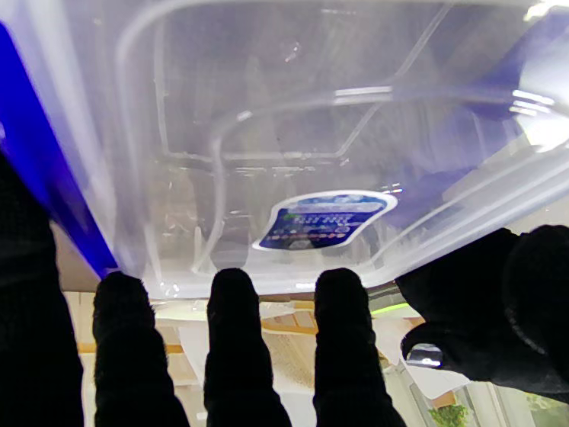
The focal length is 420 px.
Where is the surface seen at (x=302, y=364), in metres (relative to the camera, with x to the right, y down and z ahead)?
(0.025, 0.241, 0.681)

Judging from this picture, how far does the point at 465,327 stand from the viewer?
0.206 m

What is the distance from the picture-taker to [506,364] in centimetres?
20.3

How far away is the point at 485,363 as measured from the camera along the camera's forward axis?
7.94 inches

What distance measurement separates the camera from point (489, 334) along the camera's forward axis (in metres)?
0.206

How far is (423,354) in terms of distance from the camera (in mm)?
202

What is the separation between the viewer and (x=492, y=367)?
203 mm

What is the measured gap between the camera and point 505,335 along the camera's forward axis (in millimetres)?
208

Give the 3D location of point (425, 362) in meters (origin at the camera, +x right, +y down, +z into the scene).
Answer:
(0.063, 0.068, 0.204)

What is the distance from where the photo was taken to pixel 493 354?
7.94 inches

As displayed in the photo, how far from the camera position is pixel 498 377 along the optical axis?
0.207 m
